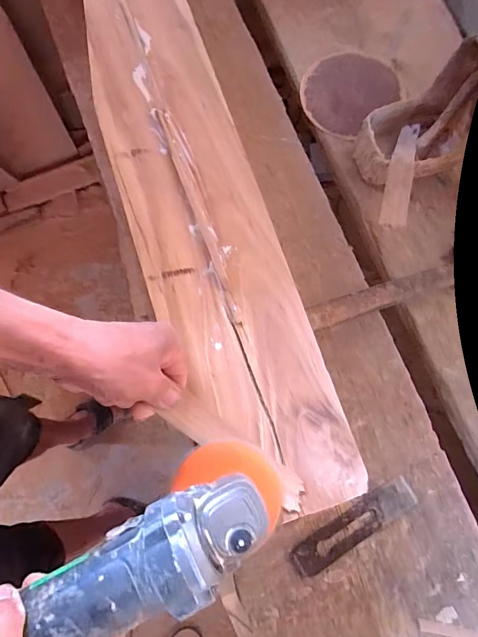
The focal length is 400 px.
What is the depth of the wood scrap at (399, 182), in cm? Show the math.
Edges: (407, 125), (391, 227)
Real span ≈ 13.9 cm
Span in pixels = √((407 - 391)² + (227 - 125)²) = 103 px
Depth = focal length × real span / span in pixels = 400 × 13.9 / 103 = 54.0 cm
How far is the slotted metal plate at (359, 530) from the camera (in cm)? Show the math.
Edges: (294, 568), (409, 486)
Real span ≈ 17.8 cm
Span in pixels = √((409 - 294)² + (568 - 486)²) = 141 px
Depth = focal length × real span / span in pixels = 400 × 17.8 / 141 = 50.5 cm
